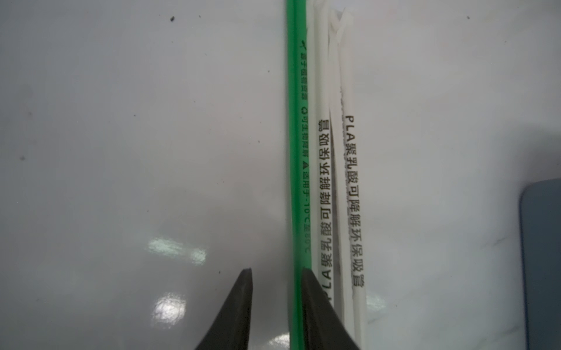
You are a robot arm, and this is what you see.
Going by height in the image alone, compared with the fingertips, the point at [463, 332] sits lower.
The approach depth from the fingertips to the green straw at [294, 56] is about 7.1 cm.
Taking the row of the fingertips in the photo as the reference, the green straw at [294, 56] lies above it.
